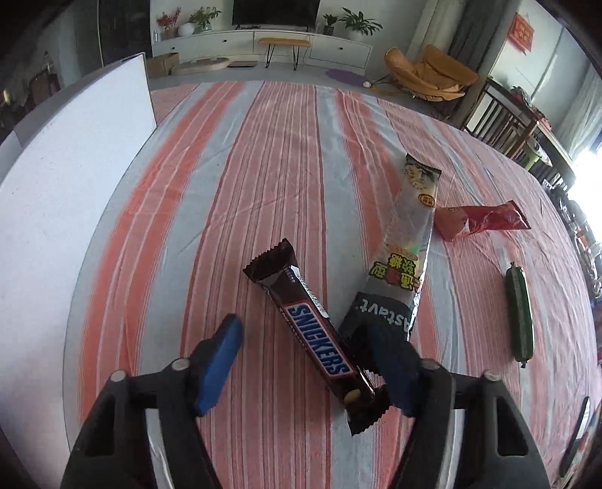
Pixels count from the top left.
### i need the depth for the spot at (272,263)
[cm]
Approx. 12.4 cm

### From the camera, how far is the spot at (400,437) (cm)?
Approx. 10.0 cm

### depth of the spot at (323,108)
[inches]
Approx. 10.1 in

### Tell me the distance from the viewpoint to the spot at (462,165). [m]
Approx. 0.258 m

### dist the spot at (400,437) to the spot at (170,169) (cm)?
Approx. 26.6 cm

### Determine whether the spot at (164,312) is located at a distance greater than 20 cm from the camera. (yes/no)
No

